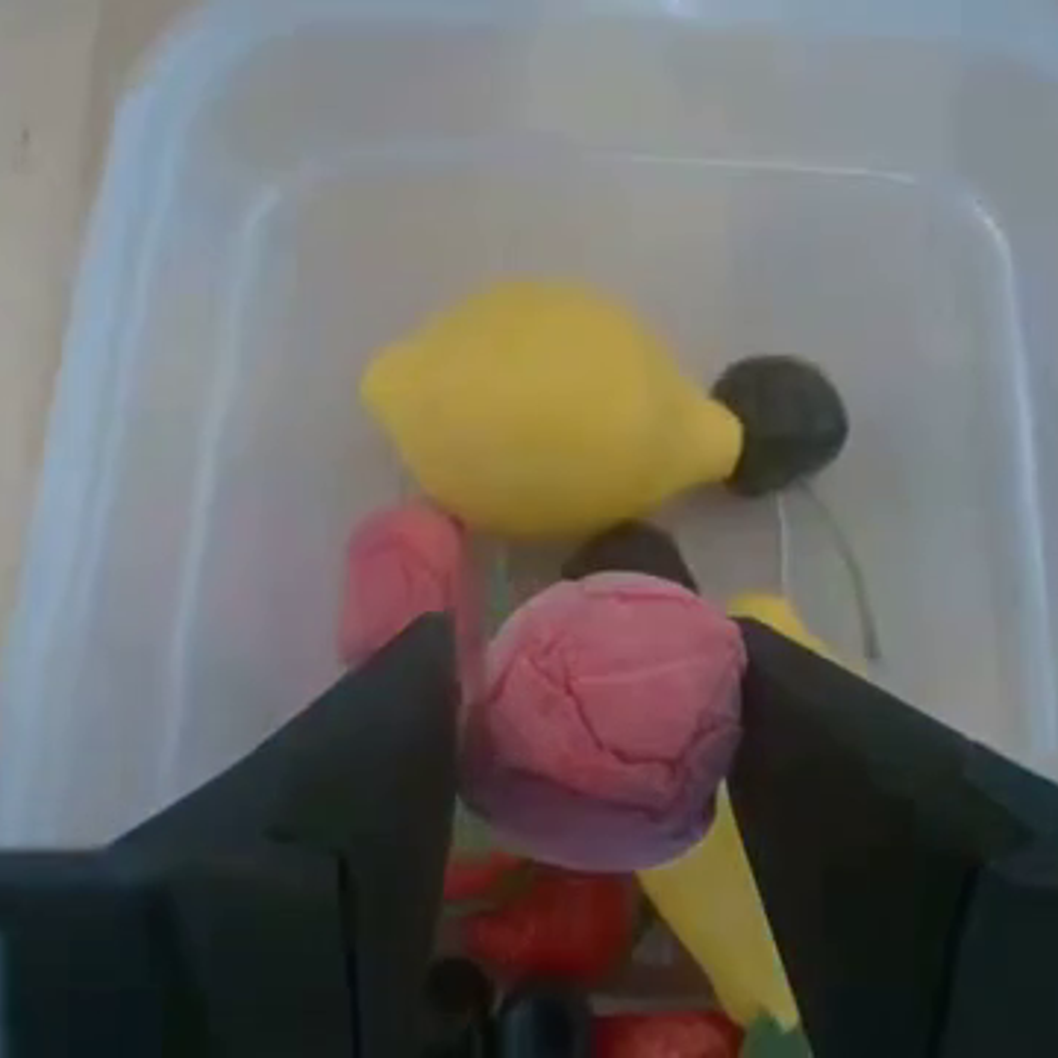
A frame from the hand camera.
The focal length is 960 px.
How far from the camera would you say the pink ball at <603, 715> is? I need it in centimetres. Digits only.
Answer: 9
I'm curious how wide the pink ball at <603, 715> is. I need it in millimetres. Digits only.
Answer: 25
